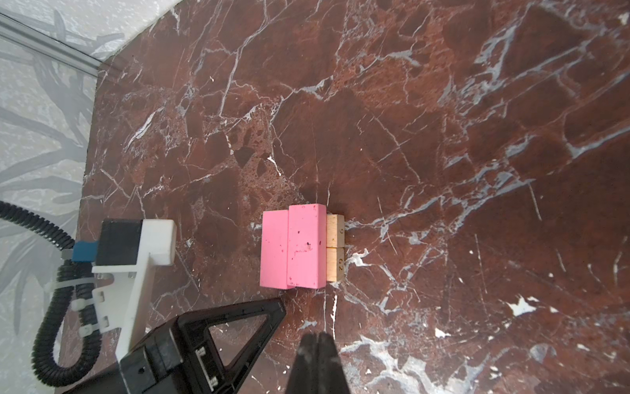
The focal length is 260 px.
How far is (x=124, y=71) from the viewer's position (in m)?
0.503

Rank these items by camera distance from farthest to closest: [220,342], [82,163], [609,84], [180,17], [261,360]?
[82,163]
[180,17]
[220,342]
[261,360]
[609,84]

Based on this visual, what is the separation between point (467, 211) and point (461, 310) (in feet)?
0.199

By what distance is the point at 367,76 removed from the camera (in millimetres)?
233

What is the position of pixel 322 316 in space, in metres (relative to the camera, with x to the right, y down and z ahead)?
(0.006, 0.094, 0.227)

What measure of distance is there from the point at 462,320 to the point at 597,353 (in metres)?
0.062

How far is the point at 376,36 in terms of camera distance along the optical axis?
0.233 m

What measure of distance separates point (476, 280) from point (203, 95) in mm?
364

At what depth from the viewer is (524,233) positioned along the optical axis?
16.4 centimetres

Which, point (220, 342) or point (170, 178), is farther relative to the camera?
point (170, 178)

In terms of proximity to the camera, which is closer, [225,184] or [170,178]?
[225,184]

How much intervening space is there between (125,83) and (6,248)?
14.68 inches

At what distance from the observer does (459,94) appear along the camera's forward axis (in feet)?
0.630

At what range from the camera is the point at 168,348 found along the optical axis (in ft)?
0.513

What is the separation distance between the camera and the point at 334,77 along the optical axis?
0.822 ft

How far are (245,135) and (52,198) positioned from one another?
549 millimetres

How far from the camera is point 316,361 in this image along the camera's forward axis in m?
0.079

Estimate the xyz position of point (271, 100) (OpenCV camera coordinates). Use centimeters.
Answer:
(-4.8, -10.0, 29.1)

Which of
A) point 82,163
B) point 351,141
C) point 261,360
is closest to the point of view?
point 351,141

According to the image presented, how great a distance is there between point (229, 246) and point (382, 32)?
25.0cm

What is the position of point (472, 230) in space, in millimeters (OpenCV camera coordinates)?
(105, 21, 178)

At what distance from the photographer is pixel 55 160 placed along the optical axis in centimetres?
57.0

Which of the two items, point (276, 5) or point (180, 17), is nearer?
point (276, 5)
